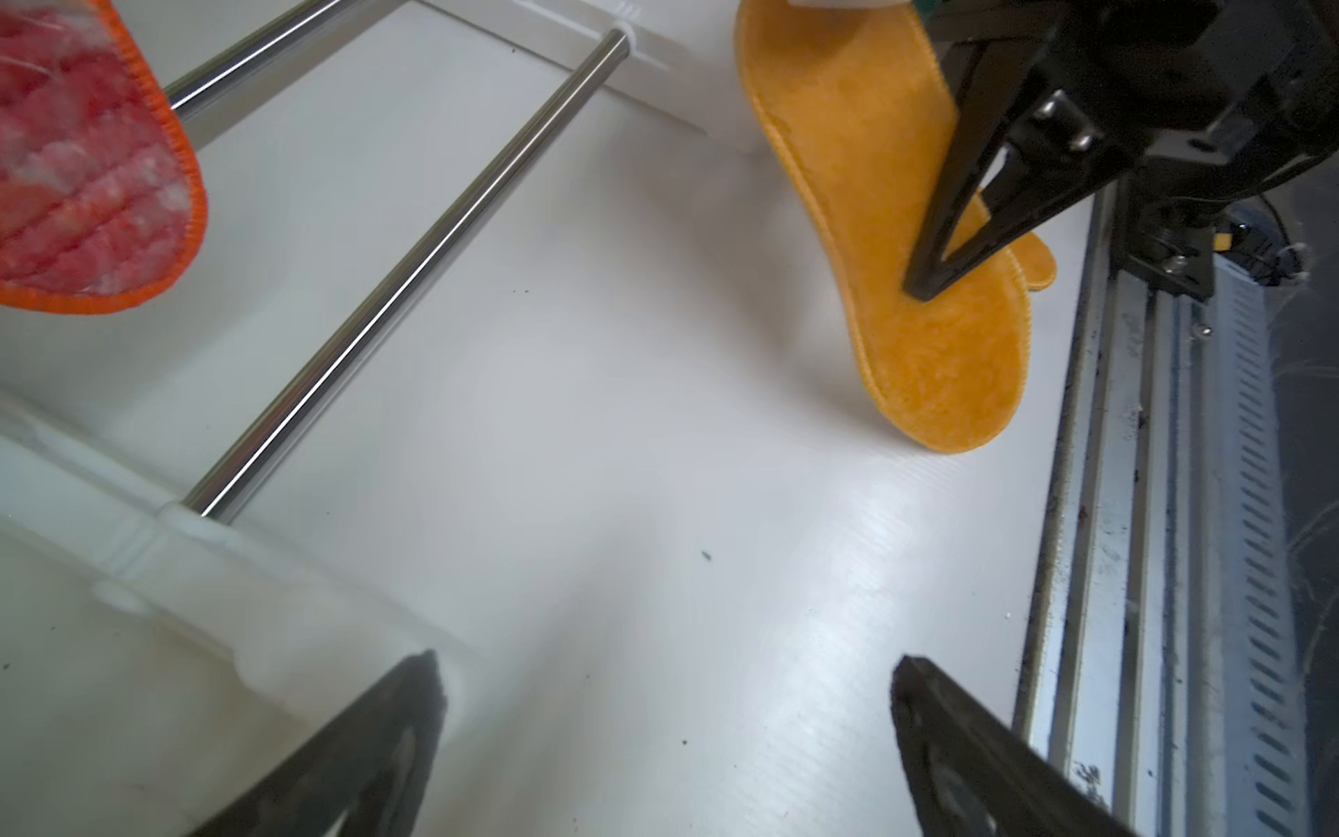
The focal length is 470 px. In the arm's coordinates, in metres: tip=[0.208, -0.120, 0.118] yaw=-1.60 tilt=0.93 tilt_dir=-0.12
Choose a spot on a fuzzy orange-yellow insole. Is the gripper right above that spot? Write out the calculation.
Fuzzy orange-yellow insole: pixel (839, 71)
Spot straight below the gripper: (637, 671)
Offset right in the image: about 0.064 m
Offset up in the image: about 0.186 m
Image right, in the arm's axes = (cos(yaw), sin(yaw)) = (cos(-1.60), sin(-1.60)) = (-0.029, -1.000)
Image up, in the arm's axes = (-sin(yaw), cos(yaw)) = (1.000, -0.029)
Move = offset right * image right + offset up * image up = 0.064 * (-0.029, -1.000) + 0.186 * (1.000, -0.029) = (0.184, -0.069) m
Goal = tip + move = (0.208, -0.120) + (0.184, -0.069) = (0.392, -0.189) m
Length of the move = sqrt(0.184^2 + (-0.069)^2) = 0.197 m
Lined up (within 0.02 m)? 0.197 >= 0.02, so no
